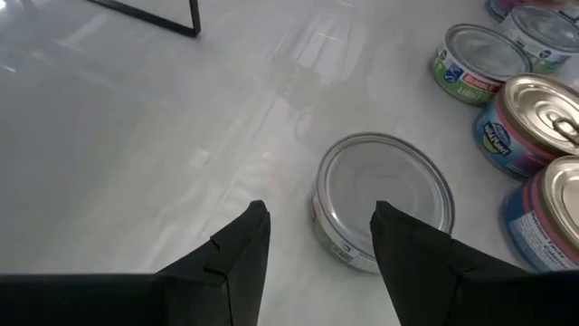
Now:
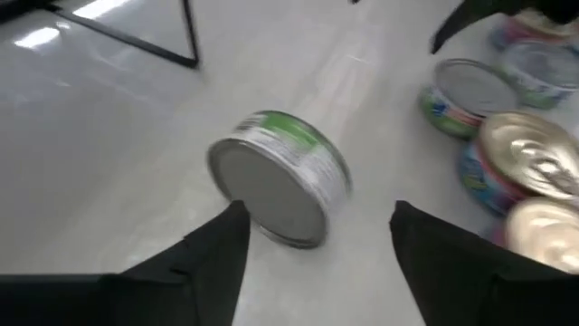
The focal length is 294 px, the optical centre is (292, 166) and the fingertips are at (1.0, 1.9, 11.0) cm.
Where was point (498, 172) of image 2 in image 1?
[523, 135]
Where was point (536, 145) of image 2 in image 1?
[555, 107]
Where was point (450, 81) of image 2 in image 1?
[461, 47]
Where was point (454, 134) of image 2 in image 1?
[468, 100]
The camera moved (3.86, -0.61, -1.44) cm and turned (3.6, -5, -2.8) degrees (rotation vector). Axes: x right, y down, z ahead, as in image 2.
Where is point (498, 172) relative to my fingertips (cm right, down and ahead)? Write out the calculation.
In image 1: (523, 135)
Lens distortion: small
Corrected for the turn = (523, 135) rotated by (-3.6, 5, 2.8) degrees = (568, 165)
Disparity in x = 568 - 498 = 70 px
Pixels from centre = 568 - 292 = 276 px
Depth = (focal length × move right - pixels from centre × move ahead) / disparity = (294 × 3.86 - 276 × (-1.44)) / 70 = (1134.84 - (-397.44)) / 70 = 1532.28 / 70 = 21.9 cm
Right of the camera ≈ 15.5 cm
Down from the camera ≈ 0.5 cm
From the fingertips = (right, down, depth) - fingertips = (15.5, 0.5, 21.9) - (1.0, 1.9, 11.0) = (14.5, -1.4, 10.9) cm
Between the fingers? no
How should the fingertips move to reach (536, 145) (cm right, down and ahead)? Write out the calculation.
In image 1: (555, 107)
Lens distortion: small
Corrected for the turn = (555, 107) rotated by (-3.6, 5, 2.8) degrees = (605, 136)
Disparity in x = 605 - 536 = 69 px
Pixels from centre = 605 - 292 = 313 px
Depth = (focal length × move right - pixels from centre × move ahead) / disparity = (294 × 3.86 - 313 × (-1.44)) / 69 = (1134.84 - (-450.72)) / 69 = 1585.56 / 69 = 23.0 cm
Right of the camera ≈ 19.3 cm
Down from the camera ≈ -1.6 cm
From the fingertips = (right, down, depth) - fingertips = (19.3, -1.6, 23.0) - (1.0, 1.9, 11.0) = (18.3, -3.5, 12.0) cm
Between the fingers? no
